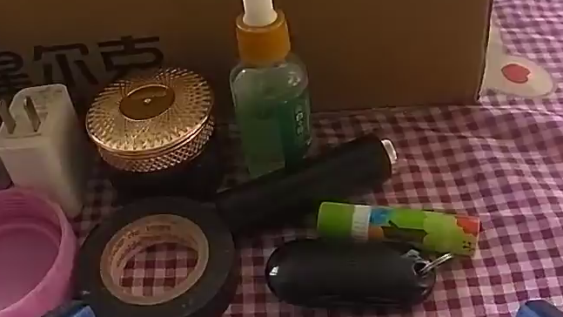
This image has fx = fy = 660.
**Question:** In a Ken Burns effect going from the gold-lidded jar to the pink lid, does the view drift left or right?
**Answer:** left

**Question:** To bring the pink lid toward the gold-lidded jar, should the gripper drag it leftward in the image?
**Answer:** no

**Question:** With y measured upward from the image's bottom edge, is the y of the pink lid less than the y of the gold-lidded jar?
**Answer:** yes

